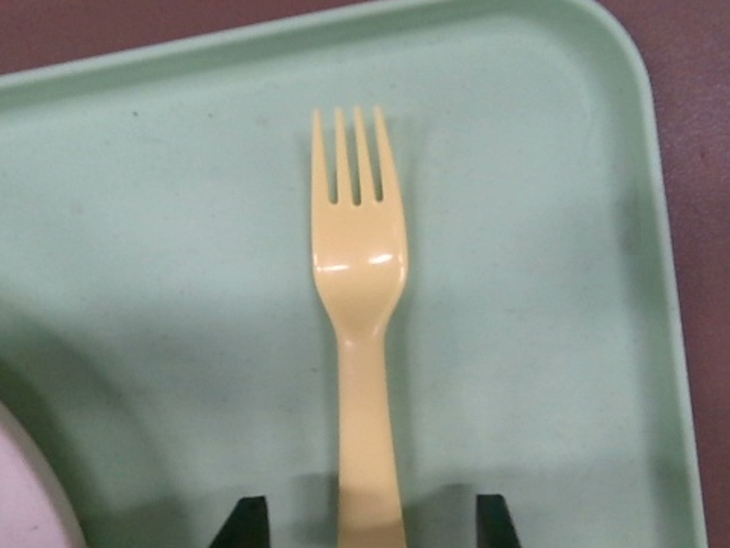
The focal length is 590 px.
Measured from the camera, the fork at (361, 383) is 6.1 inches away.
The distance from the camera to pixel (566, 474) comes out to 6.1 inches.
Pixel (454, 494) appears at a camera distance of 6.2 inches.
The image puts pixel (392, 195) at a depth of 6.0 inches.
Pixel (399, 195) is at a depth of 6.0 inches.
